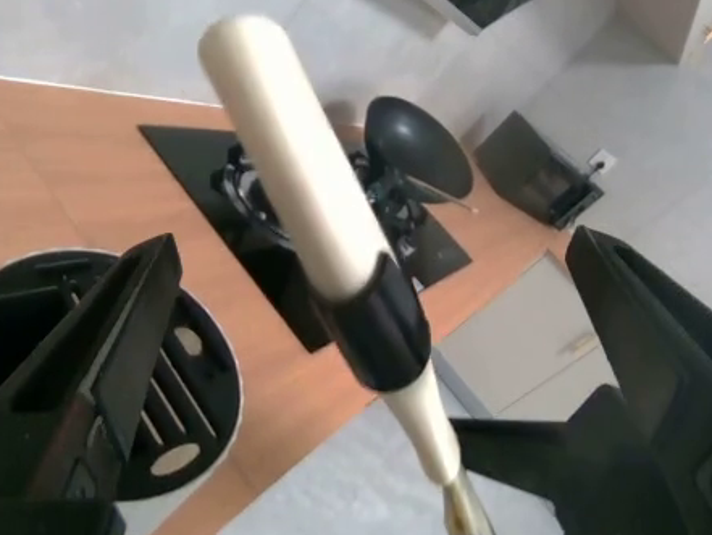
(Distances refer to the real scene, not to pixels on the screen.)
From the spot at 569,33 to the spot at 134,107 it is 53.5 in.
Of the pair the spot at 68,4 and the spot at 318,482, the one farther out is the spot at 318,482.
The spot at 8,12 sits 21.6 in from the camera.
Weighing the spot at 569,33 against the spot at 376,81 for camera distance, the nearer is the spot at 376,81.
